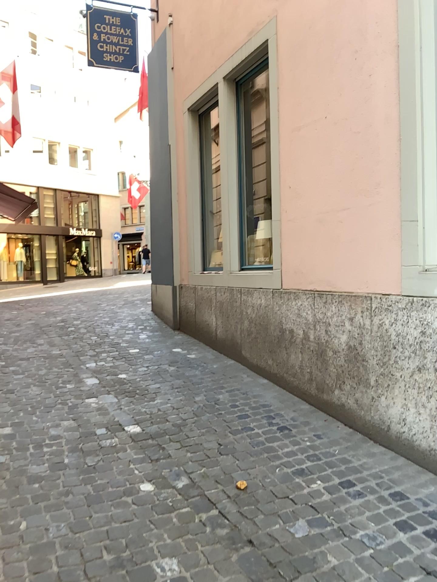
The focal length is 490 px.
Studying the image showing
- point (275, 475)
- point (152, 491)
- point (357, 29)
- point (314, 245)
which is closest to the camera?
point (152, 491)

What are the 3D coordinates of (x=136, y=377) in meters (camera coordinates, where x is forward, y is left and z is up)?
(4.45, 0.76, -0.81)

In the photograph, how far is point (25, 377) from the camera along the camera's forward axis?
431 cm

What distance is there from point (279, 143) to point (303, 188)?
1.78ft

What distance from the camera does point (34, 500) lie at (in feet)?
8.01

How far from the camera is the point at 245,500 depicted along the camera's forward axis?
2492mm

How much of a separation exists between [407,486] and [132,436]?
1.70 metres

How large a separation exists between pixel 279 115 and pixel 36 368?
3183 millimetres

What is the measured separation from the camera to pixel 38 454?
2.93 meters

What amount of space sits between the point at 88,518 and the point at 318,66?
10.8ft

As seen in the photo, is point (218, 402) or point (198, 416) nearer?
point (198, 416)

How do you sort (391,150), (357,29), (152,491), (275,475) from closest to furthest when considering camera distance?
(152,491), (275,475), (391,150), (357,29)

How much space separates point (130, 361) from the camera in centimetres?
495

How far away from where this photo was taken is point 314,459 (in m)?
2.91

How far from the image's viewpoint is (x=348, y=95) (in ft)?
10.8

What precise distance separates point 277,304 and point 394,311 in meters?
1.36

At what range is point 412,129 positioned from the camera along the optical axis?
2807 millimetres

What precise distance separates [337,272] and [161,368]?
81.8 inches

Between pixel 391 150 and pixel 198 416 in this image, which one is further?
pixel 198 416

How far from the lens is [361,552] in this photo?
2.09m

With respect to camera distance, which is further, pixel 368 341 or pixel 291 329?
pixel 291 329

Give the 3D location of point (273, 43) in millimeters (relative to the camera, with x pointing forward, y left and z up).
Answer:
(4152, -459, 2104)

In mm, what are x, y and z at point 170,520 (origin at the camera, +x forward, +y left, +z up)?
(2305, 231, -1098)
